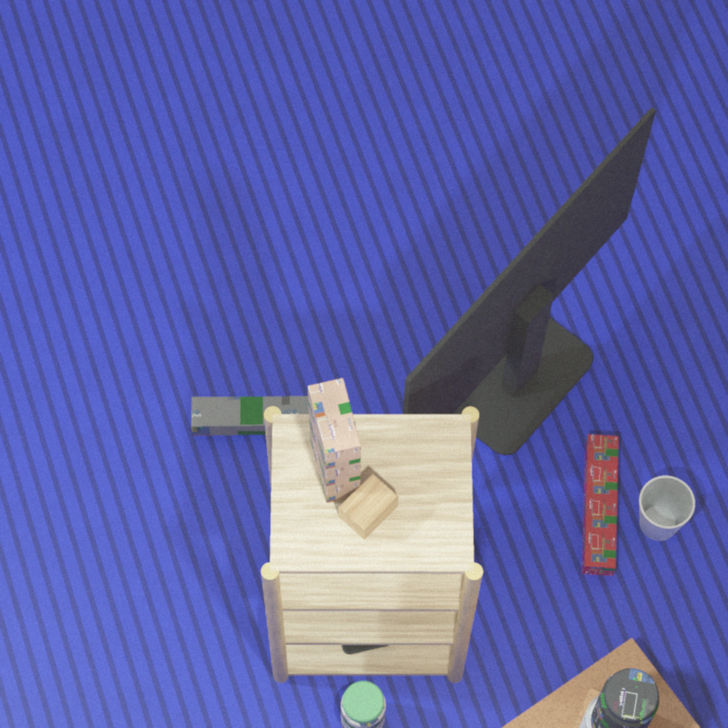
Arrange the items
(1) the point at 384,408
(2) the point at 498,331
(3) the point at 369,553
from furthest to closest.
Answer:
(1) the point at 384,408
(2) the point at 498,331
(3) the point at 369,553

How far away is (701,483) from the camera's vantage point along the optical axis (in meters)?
3.129

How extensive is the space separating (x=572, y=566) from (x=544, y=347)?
0.339 m

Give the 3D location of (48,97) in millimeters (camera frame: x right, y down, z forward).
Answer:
(-495, -418, 3371)

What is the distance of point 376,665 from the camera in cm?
300.8

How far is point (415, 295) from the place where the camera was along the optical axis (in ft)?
10.638

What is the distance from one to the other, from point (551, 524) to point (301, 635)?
0.447 meters

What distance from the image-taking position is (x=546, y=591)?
10.047ft

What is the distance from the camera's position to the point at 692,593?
10.049ft

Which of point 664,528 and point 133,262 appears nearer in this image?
point 664,528

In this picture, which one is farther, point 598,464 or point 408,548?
point 598,464

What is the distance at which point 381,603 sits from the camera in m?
2.716

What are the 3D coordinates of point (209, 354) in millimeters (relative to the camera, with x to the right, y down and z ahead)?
(-231, -15, 3202)

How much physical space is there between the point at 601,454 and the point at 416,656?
39.9 centimetres

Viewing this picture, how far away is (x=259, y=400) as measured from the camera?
3.133 metres

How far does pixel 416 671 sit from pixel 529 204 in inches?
30.00

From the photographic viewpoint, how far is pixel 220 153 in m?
3.335

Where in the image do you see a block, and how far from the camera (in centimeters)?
(368,506), 255.9 centimeters
